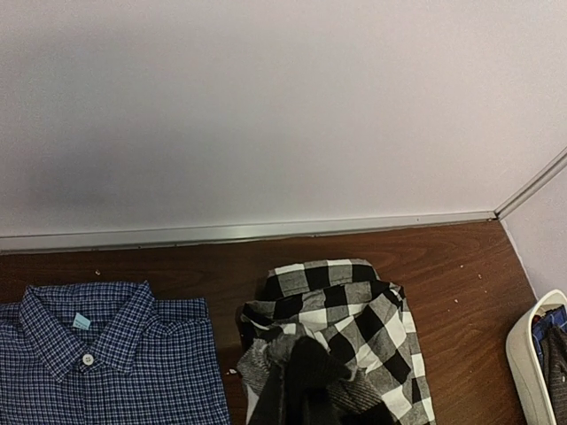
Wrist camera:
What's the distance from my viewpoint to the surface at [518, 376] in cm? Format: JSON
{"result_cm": 40.3}
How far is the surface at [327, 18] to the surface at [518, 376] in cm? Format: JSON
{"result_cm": 65.0}
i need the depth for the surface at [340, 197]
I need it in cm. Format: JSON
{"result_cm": 46.6}
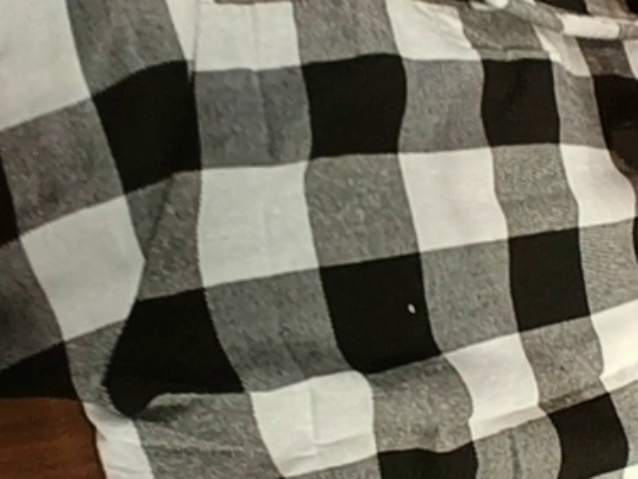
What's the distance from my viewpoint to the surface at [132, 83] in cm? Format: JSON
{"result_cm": 17.1}
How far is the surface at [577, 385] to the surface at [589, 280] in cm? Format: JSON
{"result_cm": 4.7}
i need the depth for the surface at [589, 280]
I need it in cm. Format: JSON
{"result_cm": 23.1}
